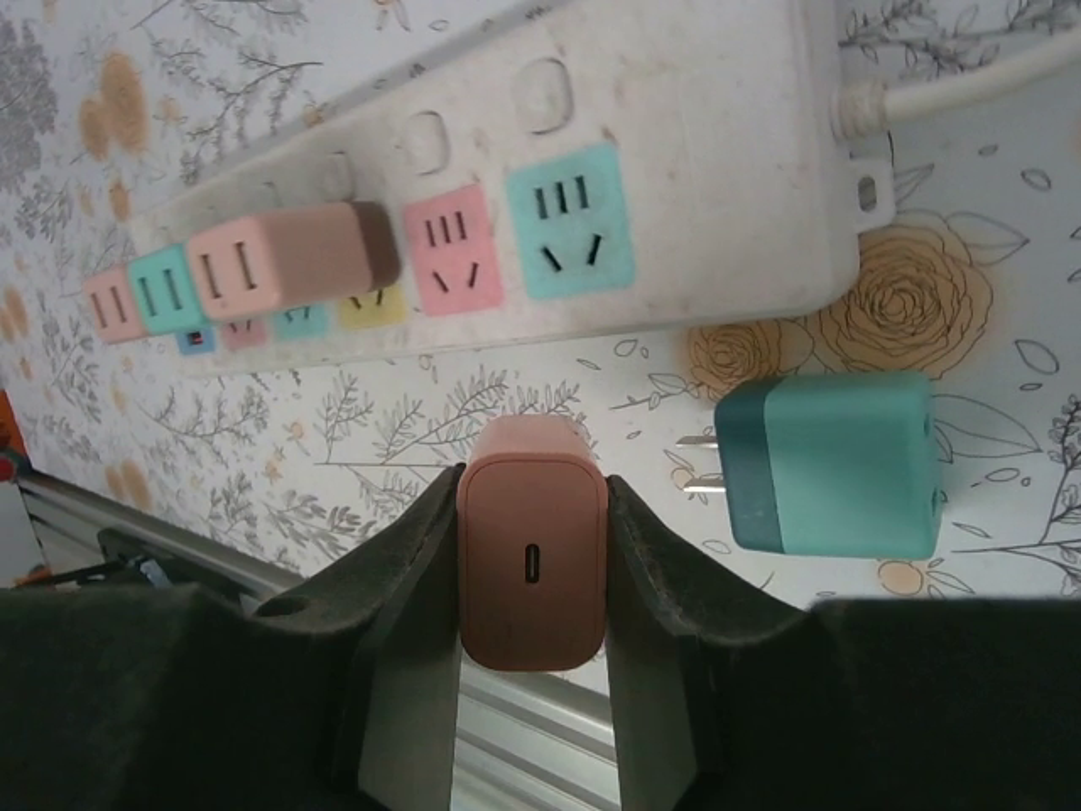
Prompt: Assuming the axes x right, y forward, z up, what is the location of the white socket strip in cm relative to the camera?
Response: (3.4, 13.7, 6.4)

